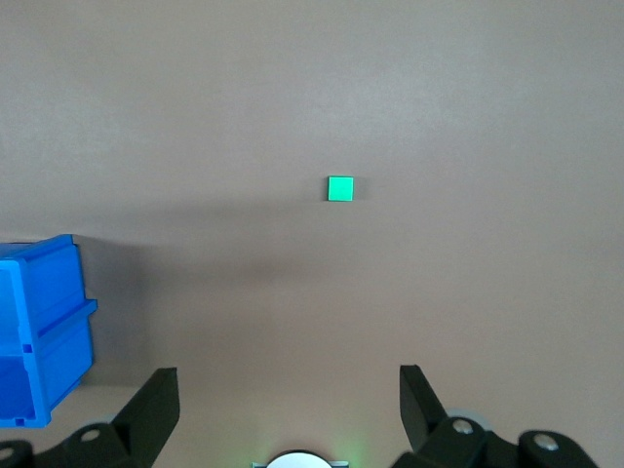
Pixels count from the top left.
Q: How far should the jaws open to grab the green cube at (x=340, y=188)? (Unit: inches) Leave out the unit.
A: 1.6
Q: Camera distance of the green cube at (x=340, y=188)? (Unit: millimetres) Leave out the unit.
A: 566
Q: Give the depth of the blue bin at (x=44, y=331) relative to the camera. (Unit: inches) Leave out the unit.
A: 21.1
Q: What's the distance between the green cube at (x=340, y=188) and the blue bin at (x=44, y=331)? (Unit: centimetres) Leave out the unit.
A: 47.6
